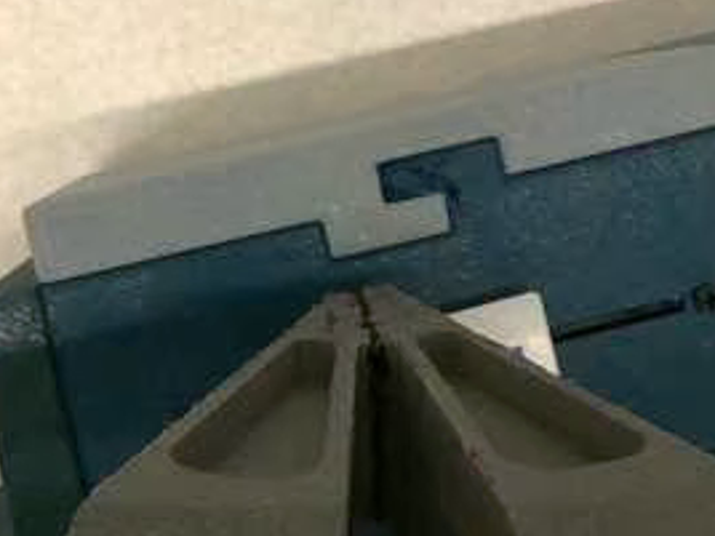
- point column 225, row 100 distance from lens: 9.2 inches
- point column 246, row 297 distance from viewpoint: 5.9 inches
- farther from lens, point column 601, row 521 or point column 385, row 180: point column 385, row 180
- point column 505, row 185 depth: 6.0 inches
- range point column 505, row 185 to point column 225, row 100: 3.8 inches
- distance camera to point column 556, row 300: 6.1 inches
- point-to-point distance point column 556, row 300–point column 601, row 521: 2.9 inches
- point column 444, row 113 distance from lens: 6.0 inches
